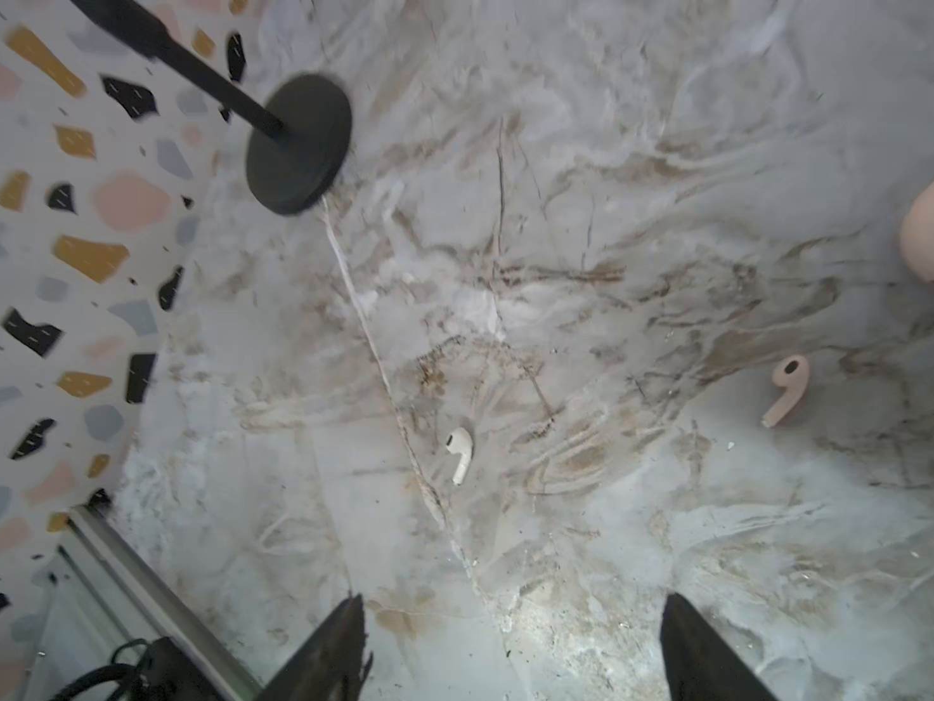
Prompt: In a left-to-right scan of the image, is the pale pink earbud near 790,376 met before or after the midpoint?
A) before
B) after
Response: B)

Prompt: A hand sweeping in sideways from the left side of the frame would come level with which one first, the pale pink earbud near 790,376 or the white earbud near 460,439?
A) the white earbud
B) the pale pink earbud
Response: A)

